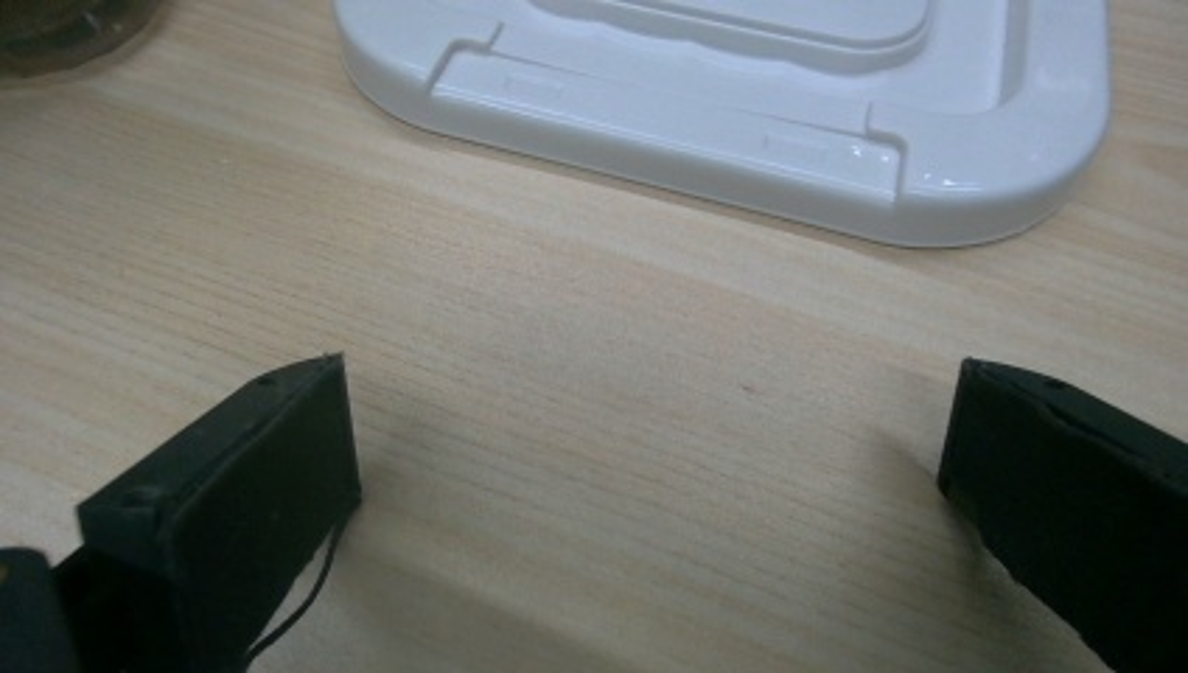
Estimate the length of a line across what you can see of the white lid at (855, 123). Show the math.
Actual size ≈ 13.8 cm
Edges: (413, 123), (1105, 123)
Size in the image = 1105 − 413 = 692 px
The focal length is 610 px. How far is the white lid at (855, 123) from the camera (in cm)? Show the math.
Depth = focal length × actual size ÷ size in the image = 610 × 13.8 ÷ 692 = 12.2 cm
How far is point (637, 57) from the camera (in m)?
0.131
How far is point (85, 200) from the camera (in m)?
0.123
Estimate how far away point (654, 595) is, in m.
0.089
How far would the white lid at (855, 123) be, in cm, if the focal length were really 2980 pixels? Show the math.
Depth = focal length × actual size ÷ size in the image = 2980 × 13.8 ÷ 692 = 59.4 cm
